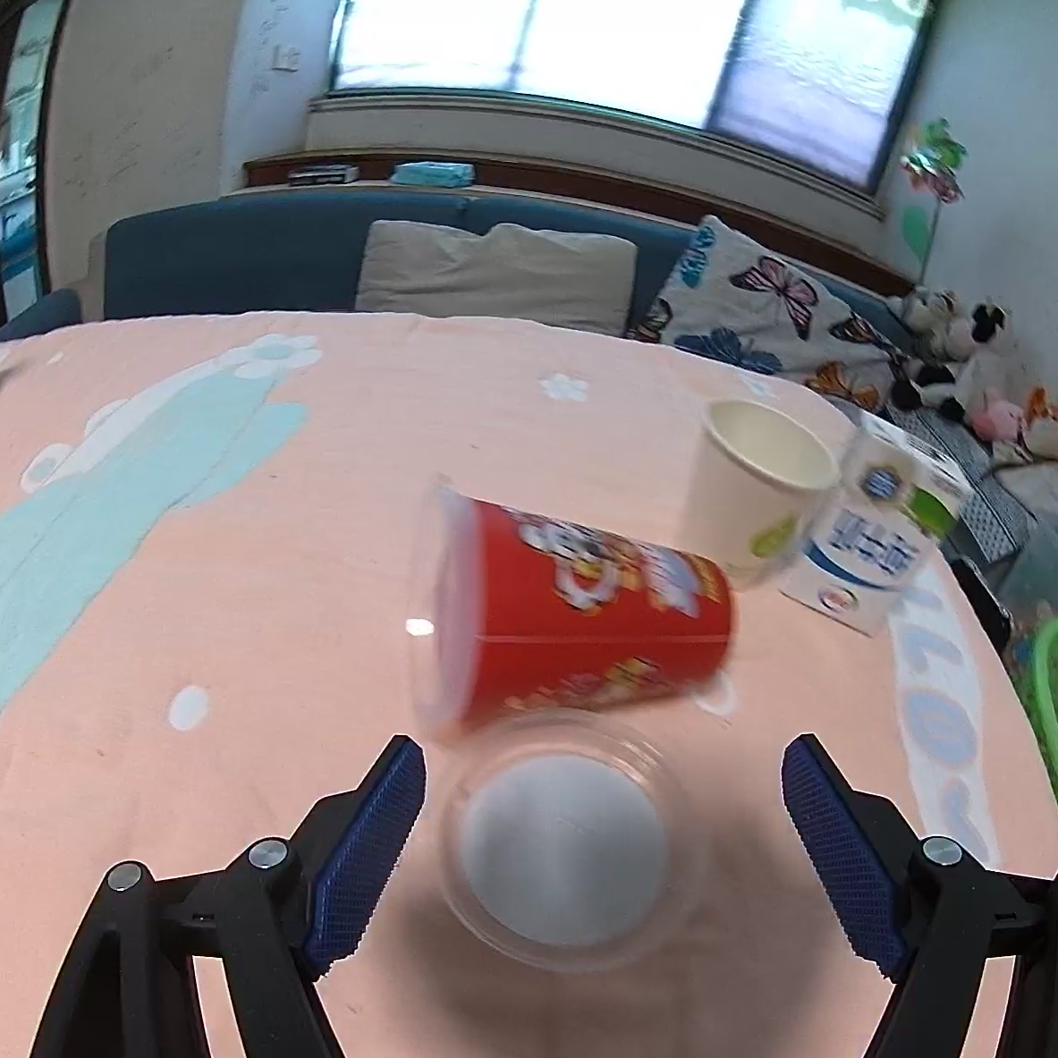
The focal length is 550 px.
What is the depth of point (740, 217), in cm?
122.2
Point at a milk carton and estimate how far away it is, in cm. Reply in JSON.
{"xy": [901, 495], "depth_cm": 24.1}
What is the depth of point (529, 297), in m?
0.992
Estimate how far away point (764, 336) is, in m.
1.038
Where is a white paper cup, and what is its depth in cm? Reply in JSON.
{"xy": [762, 479], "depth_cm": 23.2}
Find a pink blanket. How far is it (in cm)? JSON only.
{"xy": [146, 608], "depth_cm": 19.9}
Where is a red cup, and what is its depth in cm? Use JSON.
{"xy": [534, 608], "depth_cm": 16.2}
